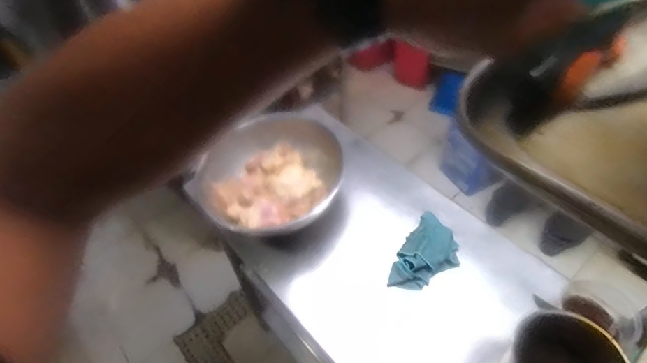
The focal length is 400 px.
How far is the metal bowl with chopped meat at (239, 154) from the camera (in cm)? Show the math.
Endpoints: (183, 184), (340, 184)
True span ≈ 34.1 cm
Span in pixels = 340 - 183 = 157 px
Distance from the camera = focal length · true span / span in pixels = 400 · 34.1 / 157 = 86.9 cm
